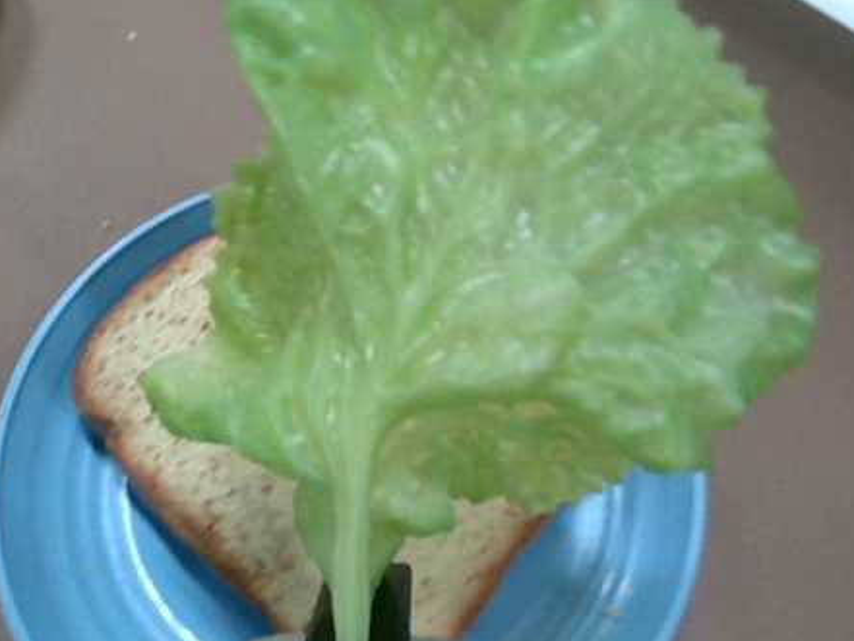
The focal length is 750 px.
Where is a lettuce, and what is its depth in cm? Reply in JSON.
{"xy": [518, 268], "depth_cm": 11.6}
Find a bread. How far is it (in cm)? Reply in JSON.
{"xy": [225, 506], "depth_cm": 19.6}
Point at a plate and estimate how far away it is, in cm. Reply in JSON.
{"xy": [99, 589], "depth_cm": 19.2}
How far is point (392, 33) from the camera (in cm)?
10.7
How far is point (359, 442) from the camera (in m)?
0.121
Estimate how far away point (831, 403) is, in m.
0.259
